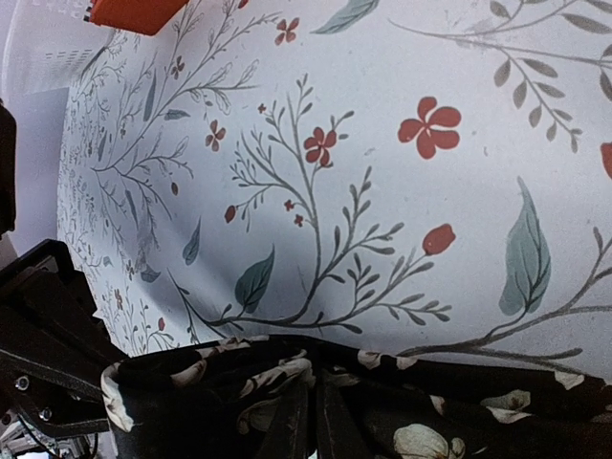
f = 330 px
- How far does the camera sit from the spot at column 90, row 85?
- That's 29.6 cm.
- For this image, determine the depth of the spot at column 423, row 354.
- The camera is 8.2 cm from the spot at column 423, row 354.
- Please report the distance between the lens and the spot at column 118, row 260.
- The spot at column 118, row 260 sits about 22.6 cm away.
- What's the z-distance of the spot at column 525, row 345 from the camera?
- 6.4 cm, roughly.
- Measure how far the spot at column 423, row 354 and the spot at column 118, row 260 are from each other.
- My estimate is 23.1 cm.
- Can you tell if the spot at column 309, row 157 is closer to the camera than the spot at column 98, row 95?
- yep
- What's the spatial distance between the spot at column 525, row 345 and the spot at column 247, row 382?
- Roughly 7.5 cm.
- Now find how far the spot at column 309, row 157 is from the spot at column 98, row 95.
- approx 29.6 cm
